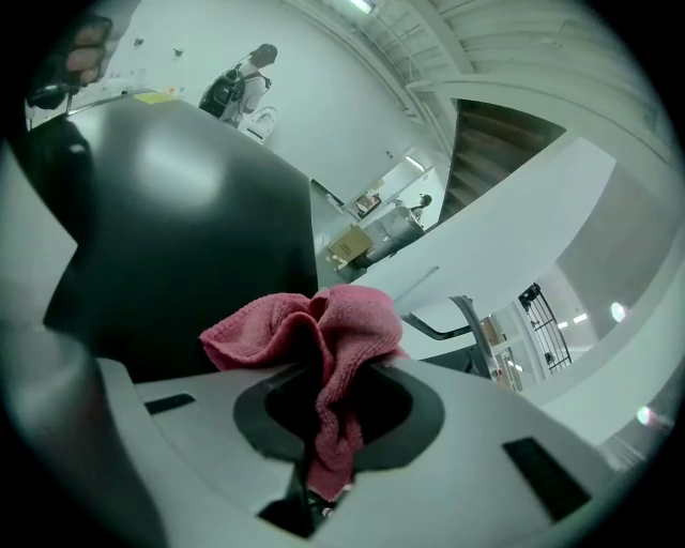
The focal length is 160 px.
### Estimate the true distance between point (371,259) and point (417,295). In m, please.
1.27 m

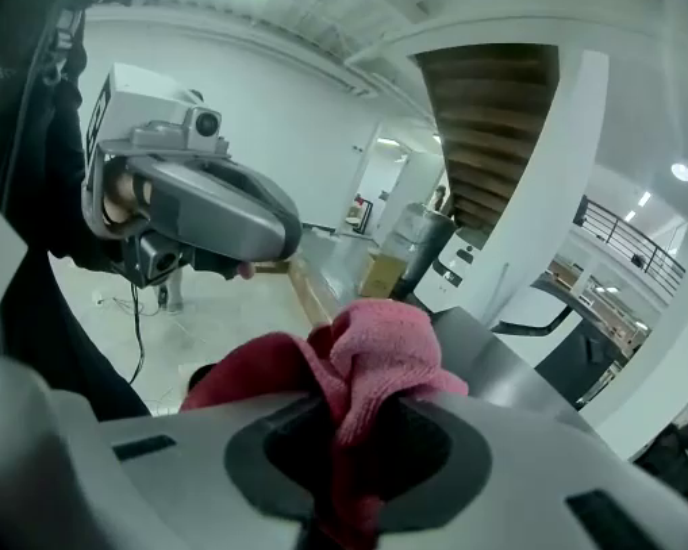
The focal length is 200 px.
### Estimate the true distance between point (288,138) and point (256,130). In m, please.
0.47 m

